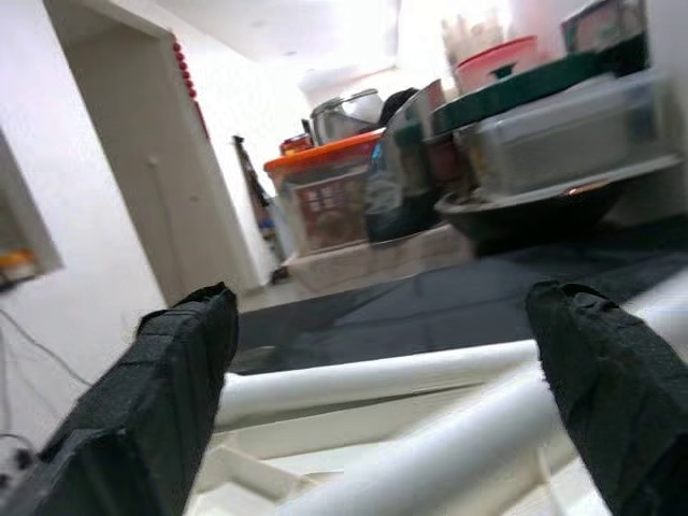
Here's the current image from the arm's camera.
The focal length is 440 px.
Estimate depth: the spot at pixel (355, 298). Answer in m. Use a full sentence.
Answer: The distance between the camera and the spot at pixel (355, 298) comes out to 0.764 m.
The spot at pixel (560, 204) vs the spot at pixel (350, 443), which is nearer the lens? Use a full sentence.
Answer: From the camera's viewpoint, the closer of the spot at pixel (560, 204) and the spot at pixel (350, 443) is the spot at pixel (350, 443).
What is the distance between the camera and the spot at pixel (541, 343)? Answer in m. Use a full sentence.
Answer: The z-distance from the camera to the spot at pixel (541, 343) is 0.096 m.
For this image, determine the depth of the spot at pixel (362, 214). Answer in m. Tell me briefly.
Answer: The spot at pixel (362, 214) sits 1.181 m from the camera.
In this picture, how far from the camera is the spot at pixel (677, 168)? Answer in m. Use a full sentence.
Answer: The spot at pixel (677, 168) is at a depth of 0.692 m.
